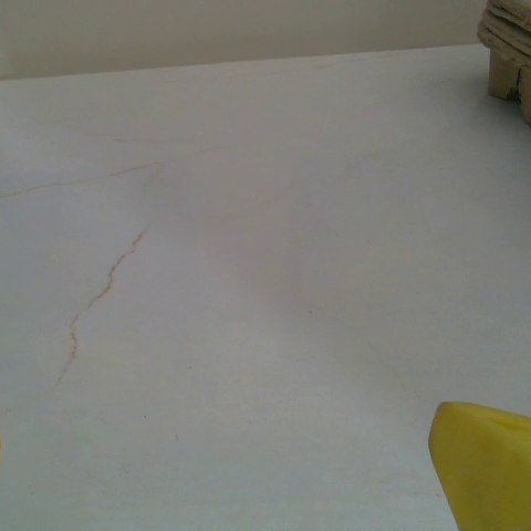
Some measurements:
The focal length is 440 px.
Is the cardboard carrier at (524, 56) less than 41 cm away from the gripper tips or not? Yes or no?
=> yes
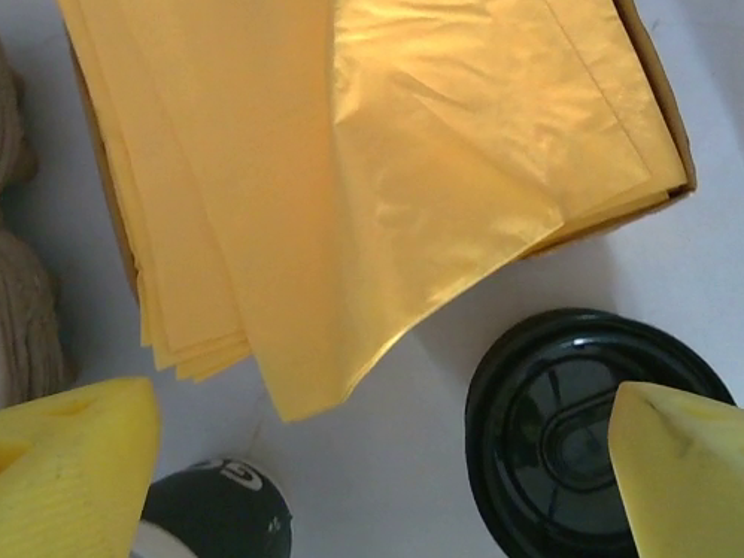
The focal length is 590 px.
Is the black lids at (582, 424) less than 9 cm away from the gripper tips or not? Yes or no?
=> no
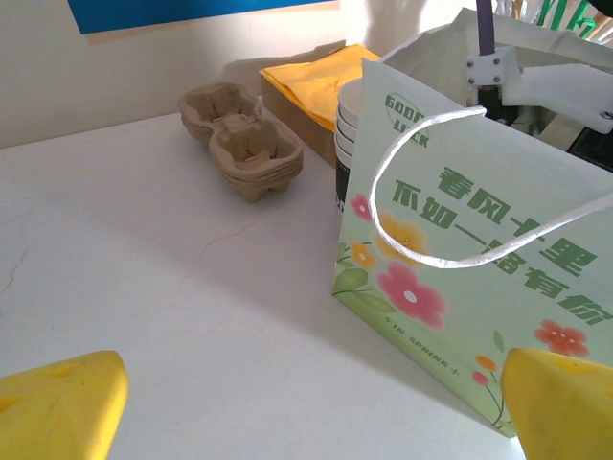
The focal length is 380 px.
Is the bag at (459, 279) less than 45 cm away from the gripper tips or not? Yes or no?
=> yes
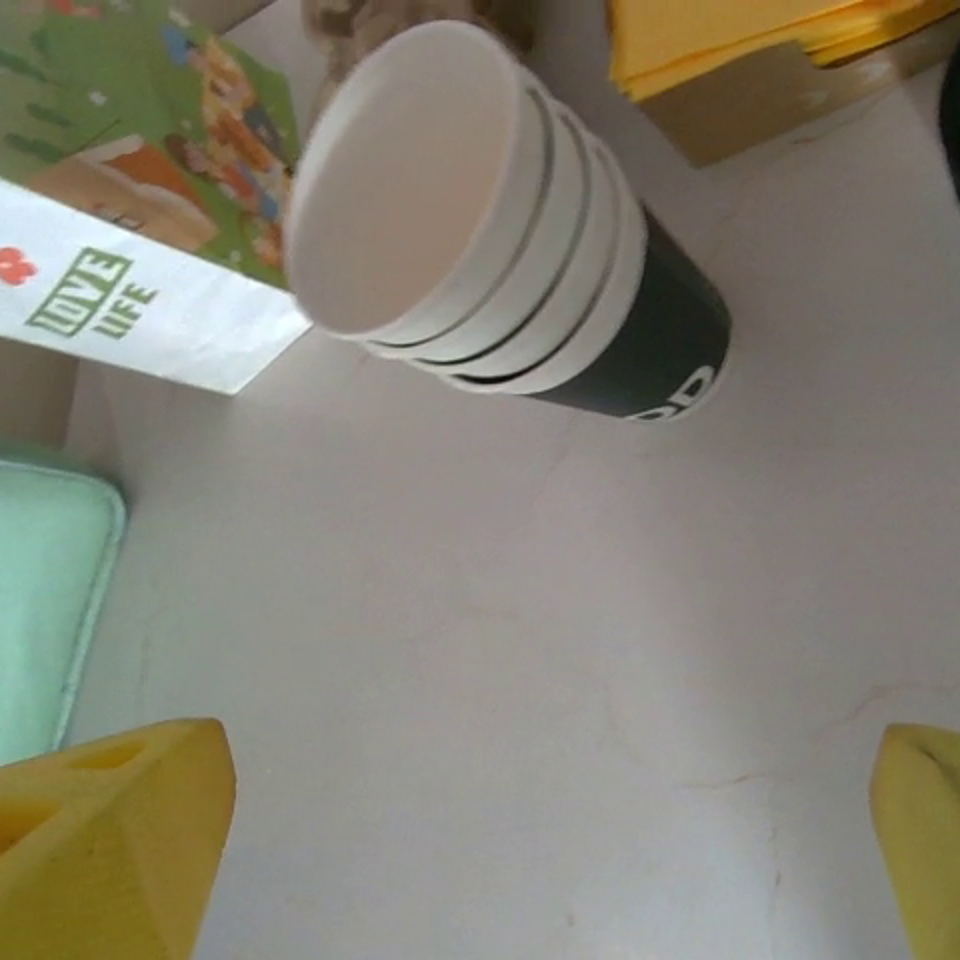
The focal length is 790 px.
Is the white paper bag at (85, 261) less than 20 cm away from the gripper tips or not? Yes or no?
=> no
